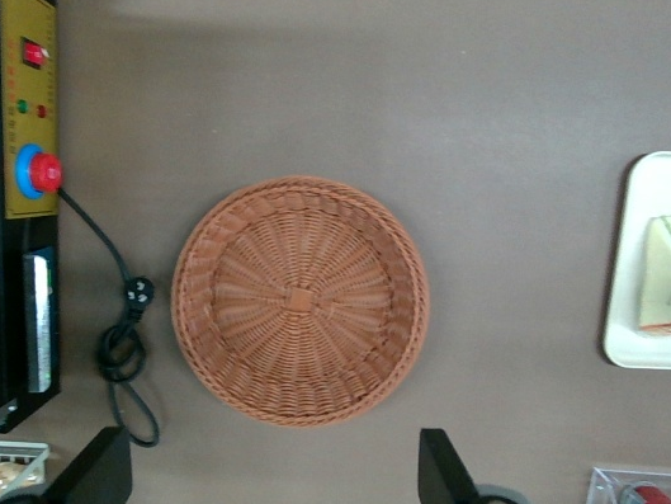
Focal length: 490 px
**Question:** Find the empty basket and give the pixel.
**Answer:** <298, 300>

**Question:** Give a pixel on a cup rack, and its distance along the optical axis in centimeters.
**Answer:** not in view

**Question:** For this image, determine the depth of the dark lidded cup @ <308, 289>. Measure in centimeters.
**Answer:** can't see any dark lidded cup

